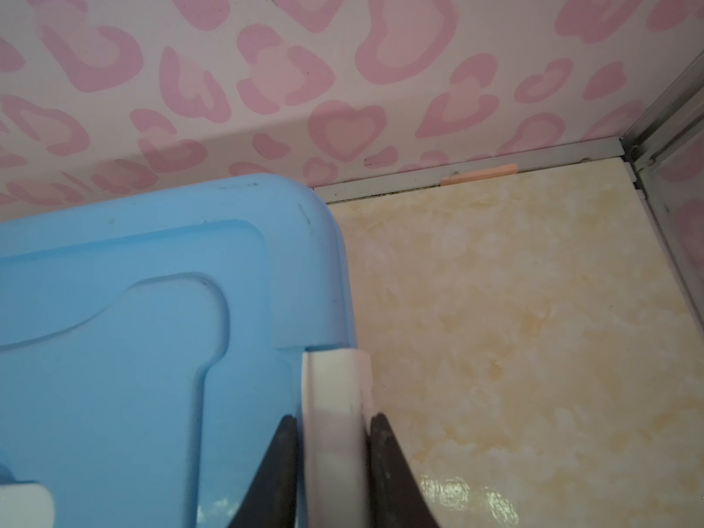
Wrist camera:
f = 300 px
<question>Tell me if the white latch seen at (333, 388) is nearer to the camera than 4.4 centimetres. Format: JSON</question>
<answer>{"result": false}</answer>
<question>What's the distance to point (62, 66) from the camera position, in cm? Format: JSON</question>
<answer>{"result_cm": 20.1}</answer>
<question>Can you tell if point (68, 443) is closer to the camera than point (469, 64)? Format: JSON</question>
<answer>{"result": true}</answer>
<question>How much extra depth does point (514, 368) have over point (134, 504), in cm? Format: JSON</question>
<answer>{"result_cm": 16.3}</answer>
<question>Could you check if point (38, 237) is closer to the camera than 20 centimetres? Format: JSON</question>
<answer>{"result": true}</answer>
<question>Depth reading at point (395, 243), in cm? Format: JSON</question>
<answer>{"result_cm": 30.1}</answer>
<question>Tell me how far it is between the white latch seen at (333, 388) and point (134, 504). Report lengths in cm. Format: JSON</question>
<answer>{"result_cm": 7.6}</answer>
